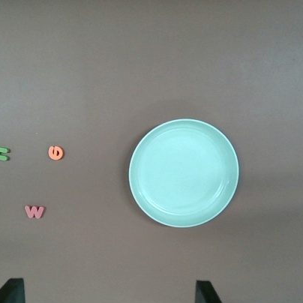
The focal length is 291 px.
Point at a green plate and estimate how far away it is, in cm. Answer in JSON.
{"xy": [184, 172], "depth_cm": 54.0}
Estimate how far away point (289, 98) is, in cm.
52.1
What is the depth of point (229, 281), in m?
0.586
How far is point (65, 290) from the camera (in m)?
0.591
